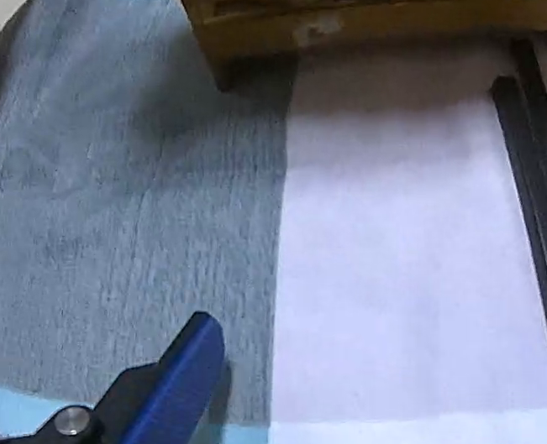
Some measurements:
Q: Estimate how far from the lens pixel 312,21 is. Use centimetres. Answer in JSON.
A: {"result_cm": 15.8}
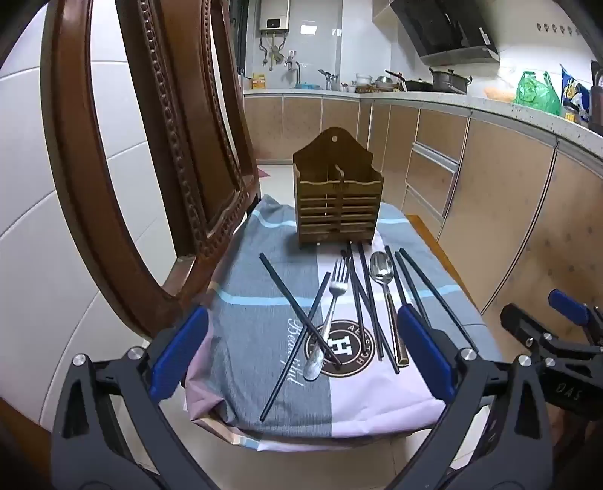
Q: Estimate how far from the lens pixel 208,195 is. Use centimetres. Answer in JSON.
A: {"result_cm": 26.9}
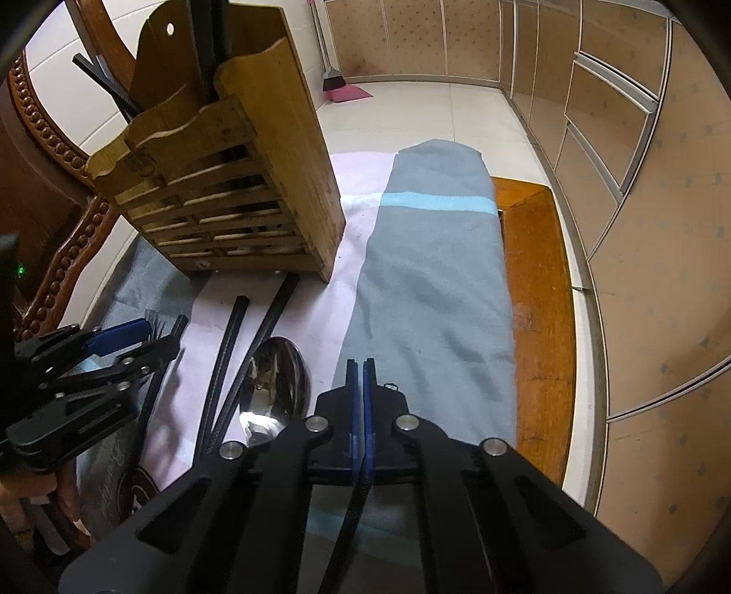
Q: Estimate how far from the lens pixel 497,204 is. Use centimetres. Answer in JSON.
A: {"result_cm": 19.1}
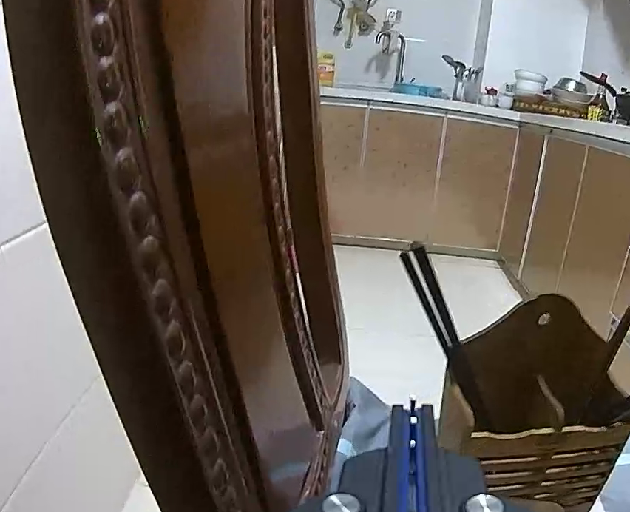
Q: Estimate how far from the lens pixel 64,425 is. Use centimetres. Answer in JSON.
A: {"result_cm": 61.6}
